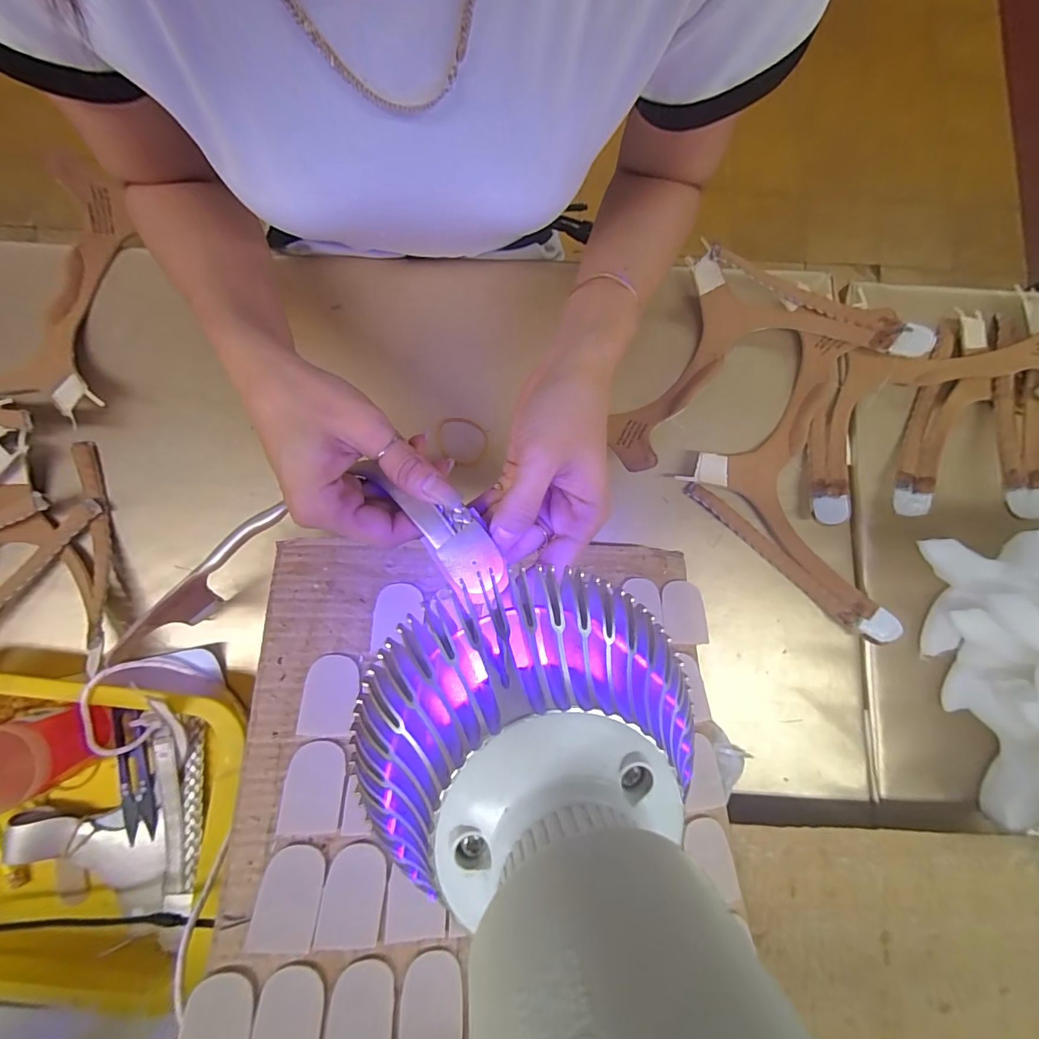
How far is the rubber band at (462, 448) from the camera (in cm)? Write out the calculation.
Edge pixels: (437, 440), (489, 440)
Actual size ≈ 4.3 cm
Size in the image = 489 - 437 = 52 px
Focal length ≈ 460 px
Depth = focal length * actual size / size in the image = 460 * 4.3 / 52 = 38.0 cm
